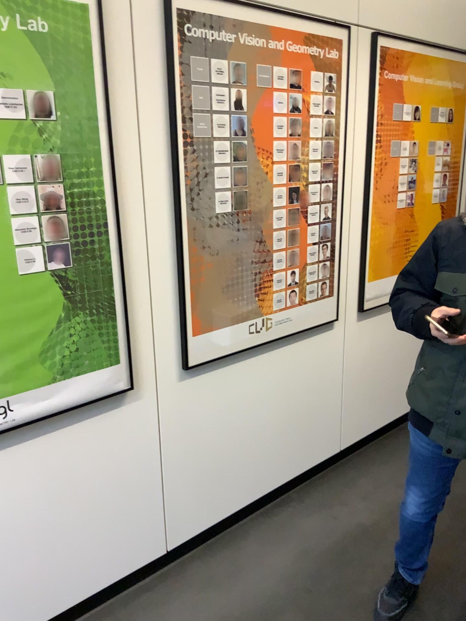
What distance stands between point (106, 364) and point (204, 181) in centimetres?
72

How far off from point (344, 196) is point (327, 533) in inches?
60.3

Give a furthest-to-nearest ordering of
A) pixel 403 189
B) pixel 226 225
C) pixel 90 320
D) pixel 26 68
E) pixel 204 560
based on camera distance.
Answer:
pixel 403 189, pixel 204 560, pixel 226 225, pixel 90 320, pixel 26 68

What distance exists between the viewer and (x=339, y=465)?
9.07ft

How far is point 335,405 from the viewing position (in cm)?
270

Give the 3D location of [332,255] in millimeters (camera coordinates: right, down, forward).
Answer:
(475, -231, 2438)

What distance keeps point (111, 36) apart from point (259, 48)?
590 mm

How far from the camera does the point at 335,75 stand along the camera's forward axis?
2188 mm

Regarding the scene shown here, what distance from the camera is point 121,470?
1.88 metres

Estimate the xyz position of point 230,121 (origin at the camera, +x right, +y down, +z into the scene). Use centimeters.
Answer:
(-1, -66, 187)

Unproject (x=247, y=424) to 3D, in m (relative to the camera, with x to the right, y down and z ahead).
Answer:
(0.07, 0.54, 2.29)

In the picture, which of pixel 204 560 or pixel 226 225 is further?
pixel 204 560

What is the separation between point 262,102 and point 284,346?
103 cm

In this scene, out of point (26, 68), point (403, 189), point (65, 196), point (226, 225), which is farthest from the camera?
point (403, 189)

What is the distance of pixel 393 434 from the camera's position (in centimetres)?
311

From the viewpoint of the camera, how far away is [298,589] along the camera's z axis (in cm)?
201

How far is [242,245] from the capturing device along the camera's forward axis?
2.02 metres

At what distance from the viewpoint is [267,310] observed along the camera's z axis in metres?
2.18

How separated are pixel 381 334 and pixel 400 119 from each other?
3.72 feet

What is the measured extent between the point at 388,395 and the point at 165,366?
166cm

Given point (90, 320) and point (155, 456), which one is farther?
point (155, 456)

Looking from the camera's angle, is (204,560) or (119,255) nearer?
(119,255)

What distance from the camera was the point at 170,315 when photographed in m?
1.89
